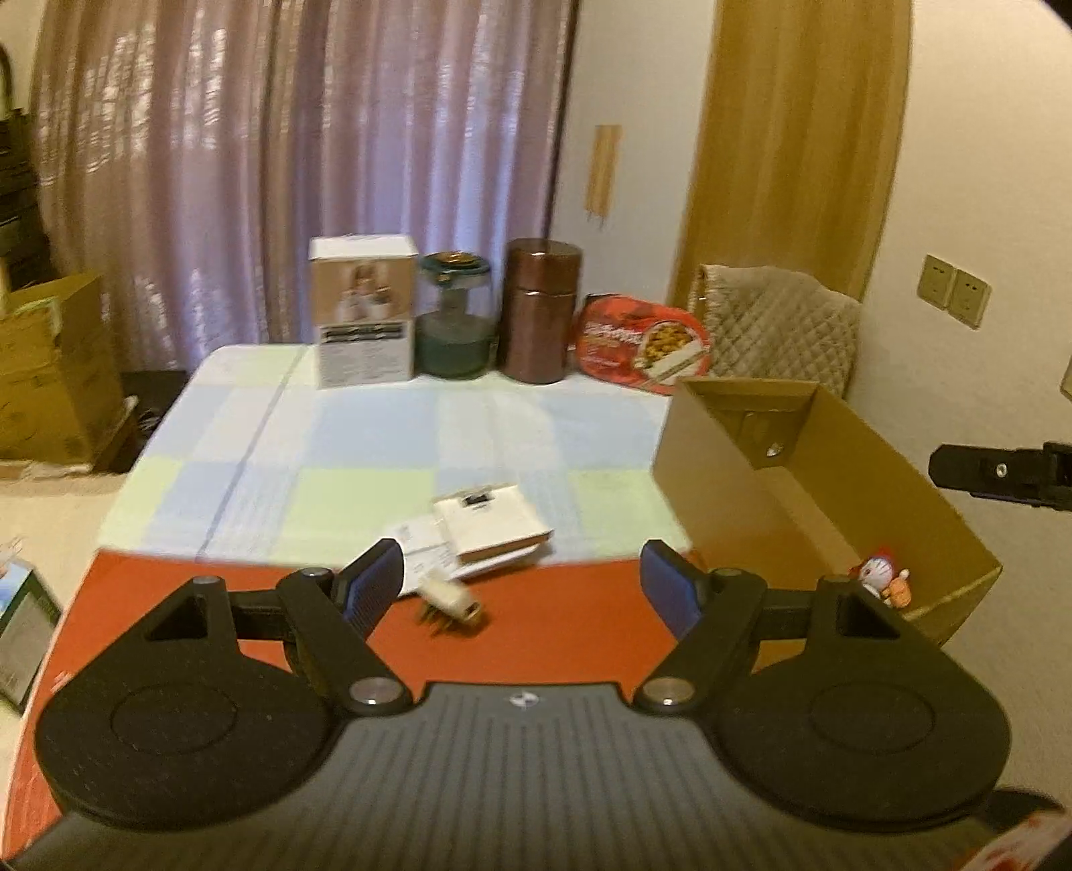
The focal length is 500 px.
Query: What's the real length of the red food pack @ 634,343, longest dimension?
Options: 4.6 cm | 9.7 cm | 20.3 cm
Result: 20.3 cm
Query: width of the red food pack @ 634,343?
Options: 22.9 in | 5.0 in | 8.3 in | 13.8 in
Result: 5.0 in
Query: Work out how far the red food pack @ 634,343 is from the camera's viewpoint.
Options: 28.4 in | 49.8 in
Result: 28.4 in
